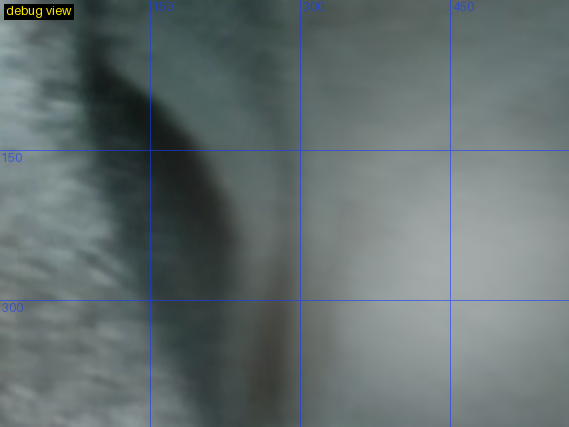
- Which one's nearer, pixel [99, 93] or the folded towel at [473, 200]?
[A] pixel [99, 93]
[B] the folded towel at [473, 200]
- A
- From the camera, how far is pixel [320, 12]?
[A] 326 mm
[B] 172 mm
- B
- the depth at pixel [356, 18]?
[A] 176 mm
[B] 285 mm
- A
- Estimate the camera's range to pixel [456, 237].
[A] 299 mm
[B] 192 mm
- B
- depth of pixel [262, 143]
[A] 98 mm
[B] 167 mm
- B
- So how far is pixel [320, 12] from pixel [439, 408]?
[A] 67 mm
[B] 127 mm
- A
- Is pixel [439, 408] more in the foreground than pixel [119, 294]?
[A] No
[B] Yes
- A
